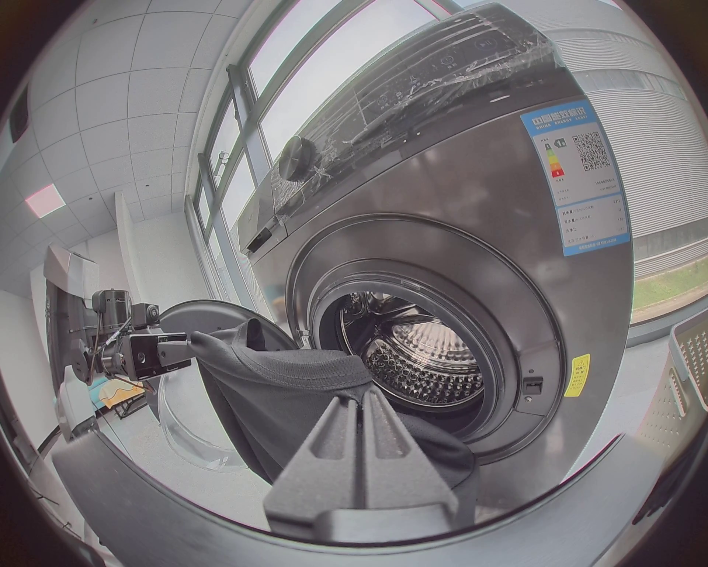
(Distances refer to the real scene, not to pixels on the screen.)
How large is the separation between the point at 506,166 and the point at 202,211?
4139 mm

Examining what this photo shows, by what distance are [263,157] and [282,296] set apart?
1.452 metres

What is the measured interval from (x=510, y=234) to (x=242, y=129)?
1.902m

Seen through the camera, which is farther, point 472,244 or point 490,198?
point 472,244

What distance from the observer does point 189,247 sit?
2.926 metres

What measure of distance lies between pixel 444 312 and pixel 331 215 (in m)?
0.167

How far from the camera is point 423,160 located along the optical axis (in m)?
0.139

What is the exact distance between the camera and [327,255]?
0.852ft

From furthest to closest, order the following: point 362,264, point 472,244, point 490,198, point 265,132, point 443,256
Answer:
1. point 265,132
2. point 362,264
3. point 443,256
4. point 472,244
5. point 490,198

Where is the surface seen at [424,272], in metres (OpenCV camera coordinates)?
(0.071, -0.011, 0.188)

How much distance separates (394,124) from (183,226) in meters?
4.470

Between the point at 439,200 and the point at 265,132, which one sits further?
the point at 265,132

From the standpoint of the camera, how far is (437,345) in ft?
1.697

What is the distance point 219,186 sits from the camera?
6.535ft

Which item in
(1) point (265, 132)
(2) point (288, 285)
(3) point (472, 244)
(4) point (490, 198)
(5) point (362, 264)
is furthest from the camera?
(1) point (265, 132)

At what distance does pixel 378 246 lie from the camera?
0.207 m

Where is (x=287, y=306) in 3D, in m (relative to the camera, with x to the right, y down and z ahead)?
(-0.137, 0.048, 0.377)

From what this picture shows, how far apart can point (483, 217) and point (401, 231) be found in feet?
0.250

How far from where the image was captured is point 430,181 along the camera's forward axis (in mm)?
143

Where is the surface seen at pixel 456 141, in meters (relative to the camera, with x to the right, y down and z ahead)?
(0.080, -0.111, 0.118)

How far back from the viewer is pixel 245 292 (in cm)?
226.3

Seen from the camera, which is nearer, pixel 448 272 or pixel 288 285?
pixel 448 272

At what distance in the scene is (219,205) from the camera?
7.157 feet
